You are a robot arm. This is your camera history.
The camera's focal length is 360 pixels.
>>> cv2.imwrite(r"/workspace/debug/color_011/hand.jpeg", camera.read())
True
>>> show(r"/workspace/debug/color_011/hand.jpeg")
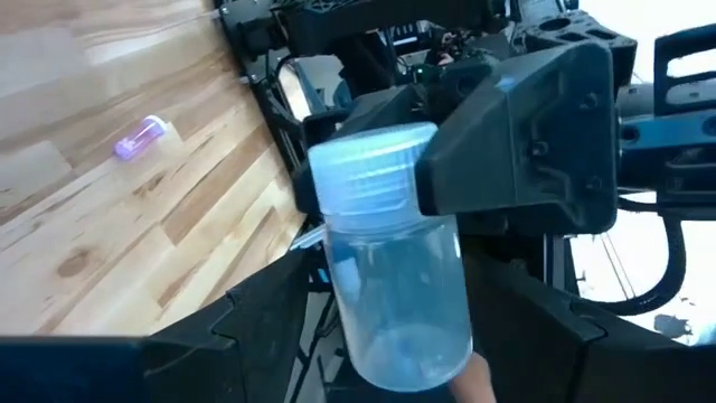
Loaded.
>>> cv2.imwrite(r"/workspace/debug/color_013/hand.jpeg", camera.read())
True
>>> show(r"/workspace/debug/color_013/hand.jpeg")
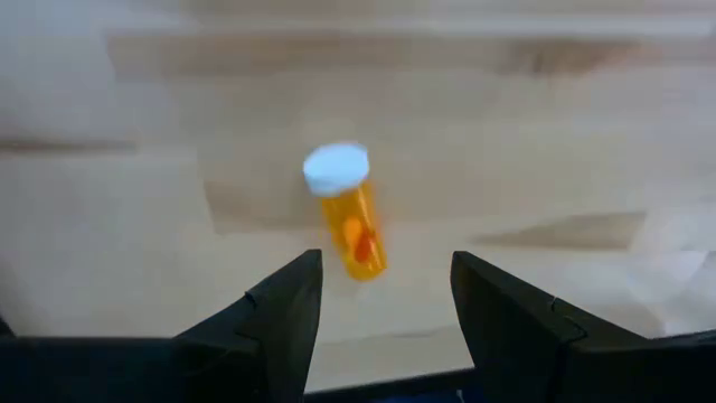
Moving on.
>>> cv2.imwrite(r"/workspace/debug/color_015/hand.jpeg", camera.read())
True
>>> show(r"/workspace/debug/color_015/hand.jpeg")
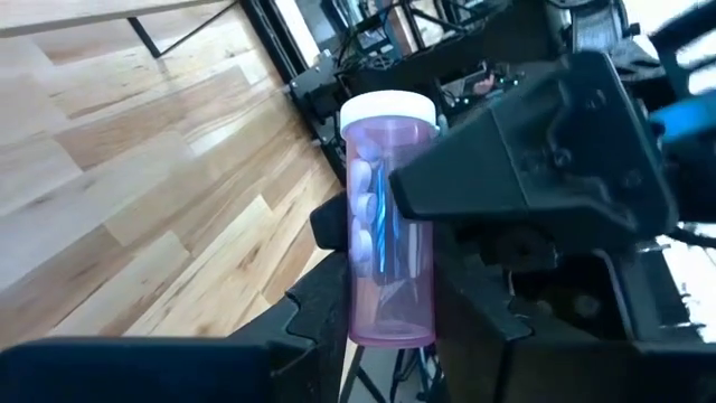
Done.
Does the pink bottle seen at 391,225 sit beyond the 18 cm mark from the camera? nope
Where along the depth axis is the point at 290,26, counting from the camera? approx. 67.4 cm
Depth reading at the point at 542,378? approx. 5.1 cm
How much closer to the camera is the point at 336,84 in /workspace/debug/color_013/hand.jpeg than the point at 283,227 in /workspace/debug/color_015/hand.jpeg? 38.7 cm
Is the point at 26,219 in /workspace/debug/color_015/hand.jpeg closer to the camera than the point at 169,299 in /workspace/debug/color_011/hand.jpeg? yep
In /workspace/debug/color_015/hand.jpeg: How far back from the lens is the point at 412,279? approx. 9.5 cm
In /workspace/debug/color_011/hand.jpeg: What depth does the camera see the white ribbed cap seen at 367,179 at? approx. 8.8 cm
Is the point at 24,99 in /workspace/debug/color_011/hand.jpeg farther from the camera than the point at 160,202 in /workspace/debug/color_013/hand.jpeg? yep
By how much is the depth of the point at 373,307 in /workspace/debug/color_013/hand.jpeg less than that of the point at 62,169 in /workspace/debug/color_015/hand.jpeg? 8.0 cm
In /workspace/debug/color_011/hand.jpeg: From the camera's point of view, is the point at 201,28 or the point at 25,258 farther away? the point at 201,28
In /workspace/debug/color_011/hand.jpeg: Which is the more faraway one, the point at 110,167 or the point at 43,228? the point at 110,167
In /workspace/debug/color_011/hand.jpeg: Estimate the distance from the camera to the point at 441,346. approx. 9.7 cm
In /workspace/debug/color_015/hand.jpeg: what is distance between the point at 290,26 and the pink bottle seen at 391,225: approx. 68.4 cm
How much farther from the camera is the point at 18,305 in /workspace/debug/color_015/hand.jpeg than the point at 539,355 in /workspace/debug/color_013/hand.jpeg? 20.6 cm
